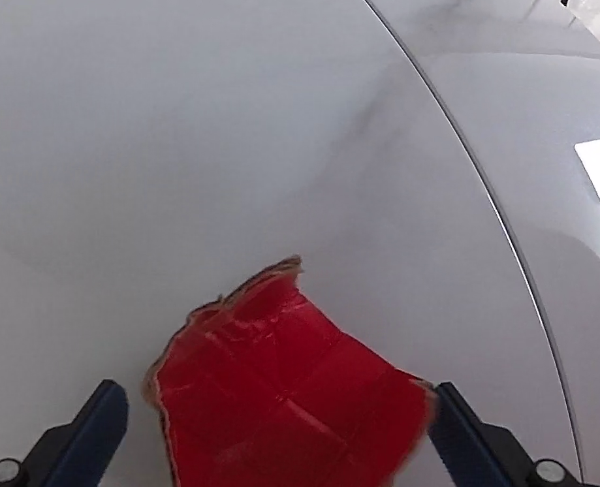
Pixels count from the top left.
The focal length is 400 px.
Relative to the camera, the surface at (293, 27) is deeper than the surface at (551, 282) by 0.031 m.
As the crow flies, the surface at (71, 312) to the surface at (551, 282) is 0.210 m.
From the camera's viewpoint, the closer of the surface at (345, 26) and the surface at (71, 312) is the surface at (71, 312).
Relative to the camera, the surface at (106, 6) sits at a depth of 0.192 m.
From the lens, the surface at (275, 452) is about 0.087 m away.
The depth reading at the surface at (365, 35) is 0.200 m.
